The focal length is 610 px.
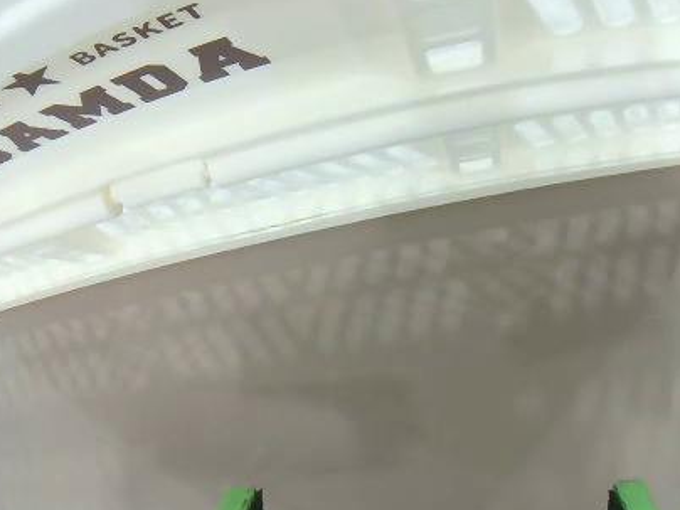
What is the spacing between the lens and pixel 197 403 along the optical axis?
232 millimetres

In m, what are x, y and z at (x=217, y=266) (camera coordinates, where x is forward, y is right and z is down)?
(0.236, -0.048, 0.004)

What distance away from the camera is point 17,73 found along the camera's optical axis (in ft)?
0.29

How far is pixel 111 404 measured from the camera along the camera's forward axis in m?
0.24

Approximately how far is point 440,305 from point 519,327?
0.095ft

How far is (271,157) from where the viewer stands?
0.14 metres

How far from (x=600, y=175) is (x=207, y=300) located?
0.506 feet

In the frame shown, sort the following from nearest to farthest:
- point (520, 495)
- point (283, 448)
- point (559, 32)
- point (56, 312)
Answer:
point (559, 32), point (520, 495), point (283, 448), point (56, 312)

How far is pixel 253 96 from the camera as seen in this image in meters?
0.12

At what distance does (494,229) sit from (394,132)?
9.2 cm

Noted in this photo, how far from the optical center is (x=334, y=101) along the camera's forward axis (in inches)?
4.93

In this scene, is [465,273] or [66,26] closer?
[66,26]

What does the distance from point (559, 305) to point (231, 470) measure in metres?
0.14

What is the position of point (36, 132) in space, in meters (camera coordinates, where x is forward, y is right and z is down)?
(0.116, -0.063, -0.027)

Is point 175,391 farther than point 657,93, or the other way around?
point 175,391

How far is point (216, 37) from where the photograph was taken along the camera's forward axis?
9.6 centimetres

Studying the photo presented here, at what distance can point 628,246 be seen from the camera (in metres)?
0.20

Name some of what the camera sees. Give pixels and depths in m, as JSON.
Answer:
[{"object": "basket wall", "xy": [359, 96], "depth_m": 0.124}]
